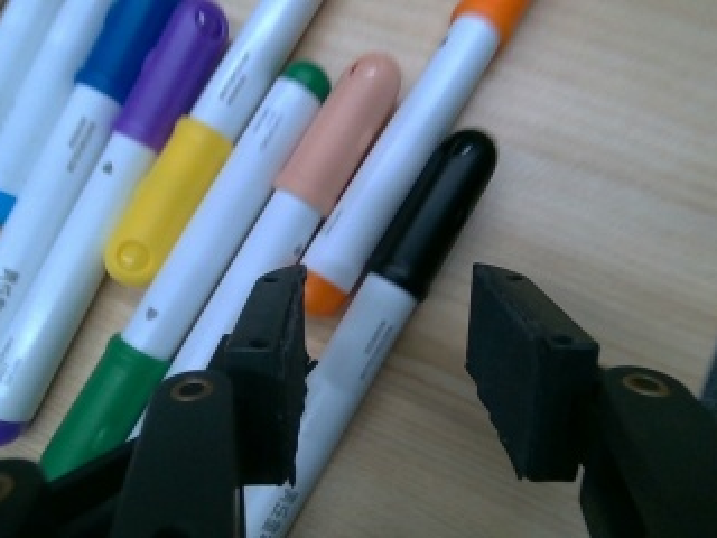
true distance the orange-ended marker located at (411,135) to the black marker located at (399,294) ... 4.2 cm
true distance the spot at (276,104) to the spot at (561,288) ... 9.1 cm
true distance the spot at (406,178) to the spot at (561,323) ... 6.4 cm
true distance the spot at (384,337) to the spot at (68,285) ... 8.4 cm
